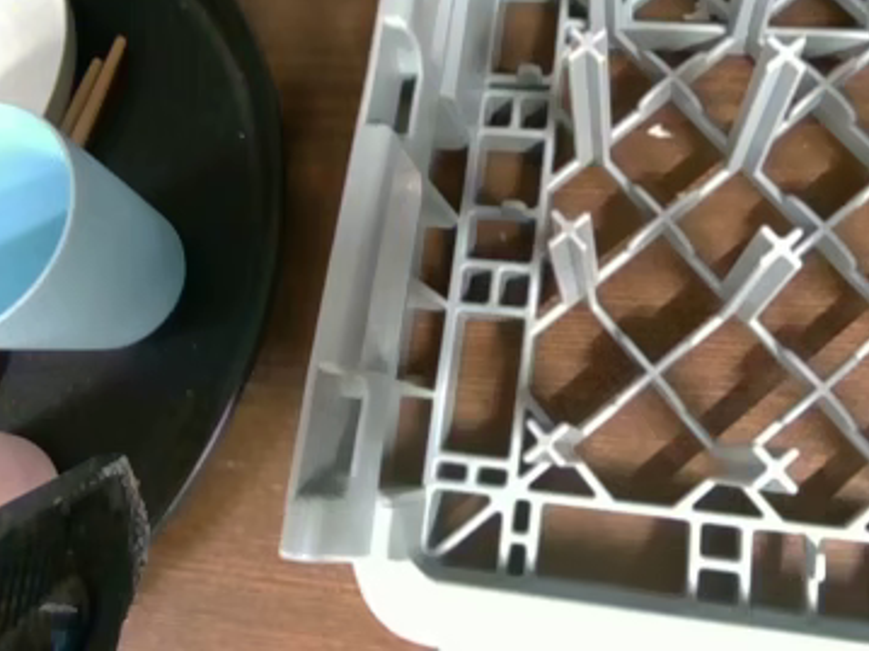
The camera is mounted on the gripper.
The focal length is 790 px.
Along the camera's viewing axis, the light blue cup at (x=13, y=252) is 11 inches out.
In the left-right direction, the black tray at (x=136, y=400) is displaced from the claw by 6 inches to the left.
Looking down the gripper's axis, the fingertips are behind the black tray at (x=136, y=400) by 7 inches.
